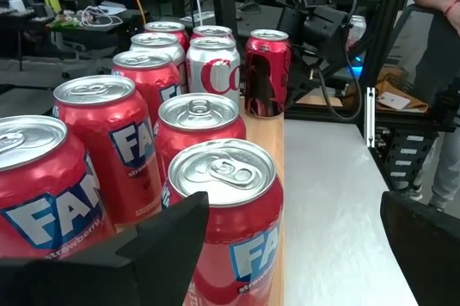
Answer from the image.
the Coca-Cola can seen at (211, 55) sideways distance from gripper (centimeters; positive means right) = -7.5
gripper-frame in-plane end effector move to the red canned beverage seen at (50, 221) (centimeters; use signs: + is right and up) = (-12.8, -3.0)
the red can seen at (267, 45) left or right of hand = left
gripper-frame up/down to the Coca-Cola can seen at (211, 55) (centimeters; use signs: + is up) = 5.3
